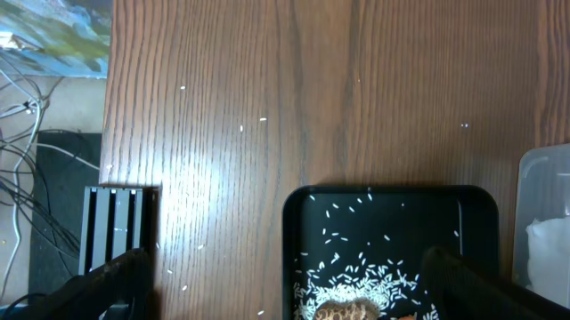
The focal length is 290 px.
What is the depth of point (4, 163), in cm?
114.8
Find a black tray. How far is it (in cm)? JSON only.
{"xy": [426, 217], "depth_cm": 28.6}
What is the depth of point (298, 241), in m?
0.289
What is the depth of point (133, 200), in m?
0.285
